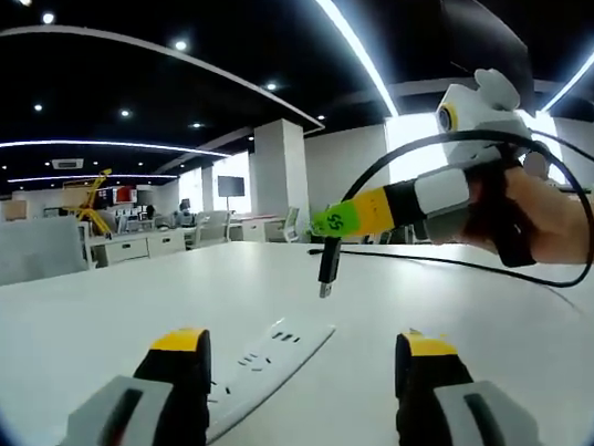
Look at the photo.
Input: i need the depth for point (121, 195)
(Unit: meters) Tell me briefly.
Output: Point (121, 195) has a depth from the camera of 5.79 metres.
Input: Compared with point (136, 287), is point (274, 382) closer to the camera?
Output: Yep
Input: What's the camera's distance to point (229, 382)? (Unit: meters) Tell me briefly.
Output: The distance from the camera to point (229, 382) is 0.13 metres.
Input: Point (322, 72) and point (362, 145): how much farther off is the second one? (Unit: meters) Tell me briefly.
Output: The additional distance from the camera to point (362, 145), beyond point (322, 72), is 1.81 metres.
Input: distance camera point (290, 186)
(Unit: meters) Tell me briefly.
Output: From where the picture was taken, point (290, 186) is about 4.17 metres away.
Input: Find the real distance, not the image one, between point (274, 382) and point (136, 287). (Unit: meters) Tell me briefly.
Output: distance from point (274, 382) to point (136, 287) is roughly 0.35 metres
